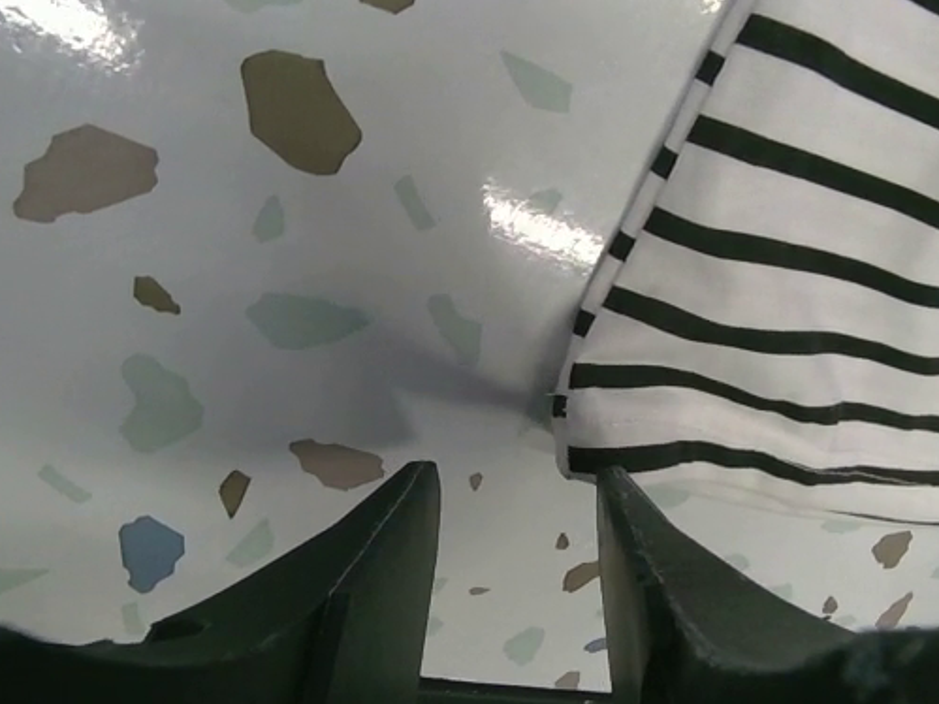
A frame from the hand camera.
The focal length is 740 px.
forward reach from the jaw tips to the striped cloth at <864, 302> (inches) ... 1.9
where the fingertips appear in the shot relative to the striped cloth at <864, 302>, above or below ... below
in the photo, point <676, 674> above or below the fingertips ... below
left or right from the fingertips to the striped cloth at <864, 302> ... right
